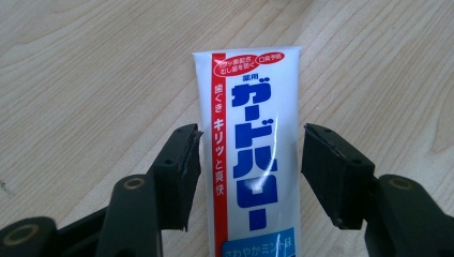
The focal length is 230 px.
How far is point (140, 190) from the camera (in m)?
0.065
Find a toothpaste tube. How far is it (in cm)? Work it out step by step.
Location: (246, 155)
Endpoints: (205, 151), (297, 151)
Size in the image = 297 − 205 = 92 px
Real size ≈ 4.3 cm
Distance = focal length × real size / size in the image = 230 × 4.3 / 92 = 10.8 cm
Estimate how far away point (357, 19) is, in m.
0.142
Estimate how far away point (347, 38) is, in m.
0.141
